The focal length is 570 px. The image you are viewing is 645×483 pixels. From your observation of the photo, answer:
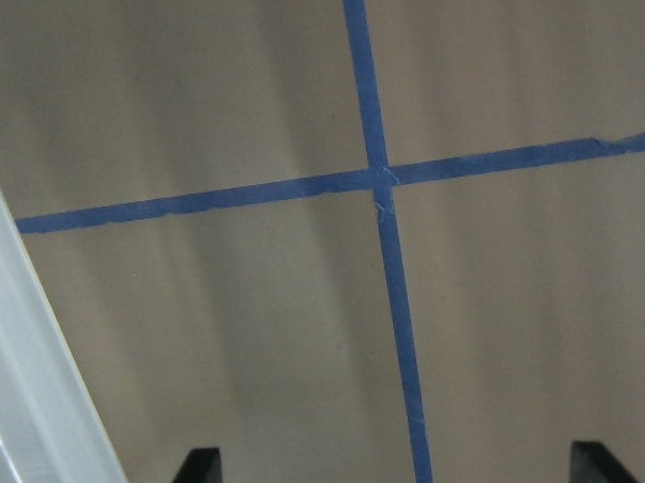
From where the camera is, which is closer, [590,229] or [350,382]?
[590,229]

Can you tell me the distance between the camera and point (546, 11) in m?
0.247

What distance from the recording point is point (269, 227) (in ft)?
0.988

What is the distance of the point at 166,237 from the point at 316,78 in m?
0.118

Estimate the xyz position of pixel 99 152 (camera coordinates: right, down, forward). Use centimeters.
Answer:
(-11.7, -4.7, 30.7)

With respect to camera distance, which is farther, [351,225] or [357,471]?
[357,471]

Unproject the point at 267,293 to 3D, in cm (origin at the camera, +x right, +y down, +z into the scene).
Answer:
(-3.0, 2.8, 31.3)

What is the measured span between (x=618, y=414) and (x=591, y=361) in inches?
1.39

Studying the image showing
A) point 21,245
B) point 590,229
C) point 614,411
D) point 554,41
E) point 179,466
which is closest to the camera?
point 554,41

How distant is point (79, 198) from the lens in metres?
0.317

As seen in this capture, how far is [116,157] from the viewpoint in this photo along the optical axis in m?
0.306

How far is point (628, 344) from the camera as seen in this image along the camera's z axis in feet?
0.927

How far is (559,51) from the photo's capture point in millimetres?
251

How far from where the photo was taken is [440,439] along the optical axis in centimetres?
31.9

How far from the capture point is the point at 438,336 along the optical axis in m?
0.301

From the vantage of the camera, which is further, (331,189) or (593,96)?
(331,189)

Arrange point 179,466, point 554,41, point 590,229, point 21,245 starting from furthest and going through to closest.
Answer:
1. point 179,466
2. point 21,245
3. point 590,229
4. point 554,41

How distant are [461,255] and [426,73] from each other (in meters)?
0.091

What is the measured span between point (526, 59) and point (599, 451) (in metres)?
0.182

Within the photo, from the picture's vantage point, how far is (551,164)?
0.265 m

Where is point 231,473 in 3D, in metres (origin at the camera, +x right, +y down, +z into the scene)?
(-0.056, 0.143, 0.352)

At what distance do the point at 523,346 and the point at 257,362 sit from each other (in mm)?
146

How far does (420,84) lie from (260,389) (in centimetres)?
19.0
